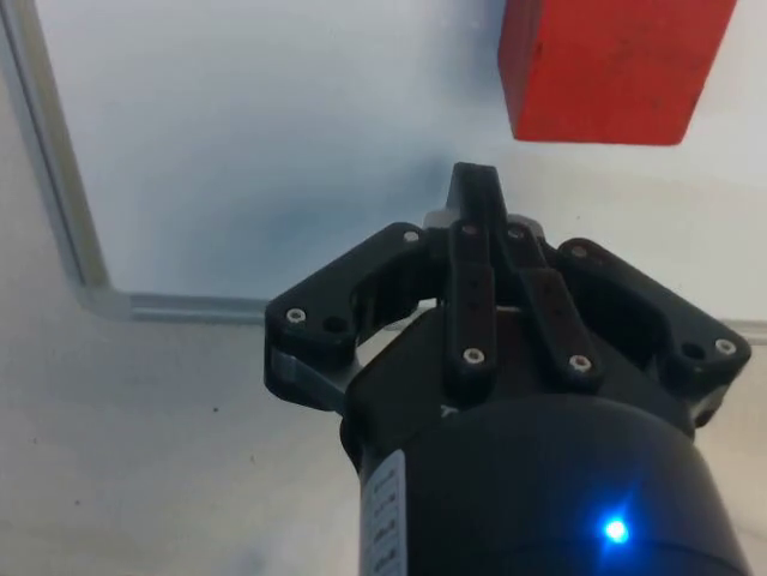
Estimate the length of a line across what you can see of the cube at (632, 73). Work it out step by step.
Physical size ~ 6.3 cm
Opposite edges: (500, 73), (708, 73)
Size in the image = 708 - 500 = 208 px
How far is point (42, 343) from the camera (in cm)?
37.1
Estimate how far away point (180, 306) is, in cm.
33.8
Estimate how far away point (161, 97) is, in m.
0.264
